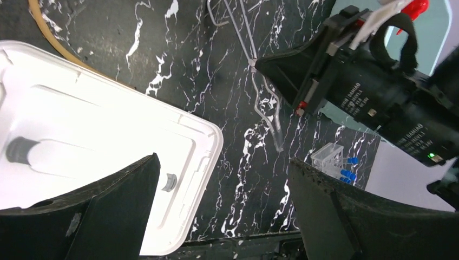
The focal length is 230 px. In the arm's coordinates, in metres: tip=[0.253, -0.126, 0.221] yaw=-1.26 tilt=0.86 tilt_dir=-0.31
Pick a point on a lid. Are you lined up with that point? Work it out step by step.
Lid: pixel (77, 120)
Going straight down, the gripper lands at: (140, 119)
Offset right in the image ~ -0.072 m
Offset up in the image ~ 0.004 m
Image right, in the arm's axes = (cos(yaw), sin(yaw)) = (cos(-1.26), sin(-1.26)) = (0.306, -0.952)
Image up, in the arm's axes = (-sin(yaw), cos(yaw)) = (0.952, 0.306)
Move = offset right * image right + offset up * image up = -0.072 * (0.306, -0.952) + 0.004 * (0.952, 0.306) = (-0.018, 0.070) m
New position = tip + move = (0.253, -0.126) + (-0.018, 0.070) = (0.235, -0.056) m
Distance to move = sqrt((-0.018)**2 + 0.070**2) = 0.072 m
Lined up (within 0.02 m)? 0.072 >= 0.02, so no
